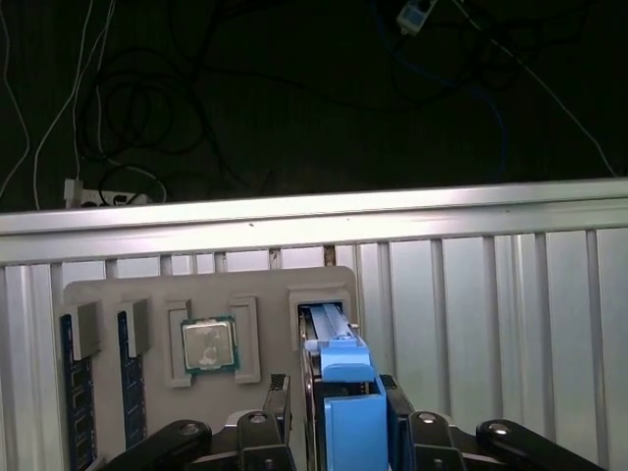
Q1. For this image, determine the depth of the disk @ (x=339, y=345). Tell me briefly.
A1. Roughly 149 millimeters.

Q2. For this image, determine the depth of the grey tray @ (x=157, y=294). Tell me briefly.
A2. Roughly 273 millimeters.

Q3. For this image, determine the depth of pixel (x=74, y=160). Tell me briefly.
A3. Roughly 1105 millimeters.

Q4. For this image, determine the depth of pixel (x=535, y=320). Tell me briefly.
A4. Roughly 292 millimeters.

Q5. For this image, determine the depth of pixel (x=440, y=268). Tell me briefly.
A5. Roughly 289 millimeters.

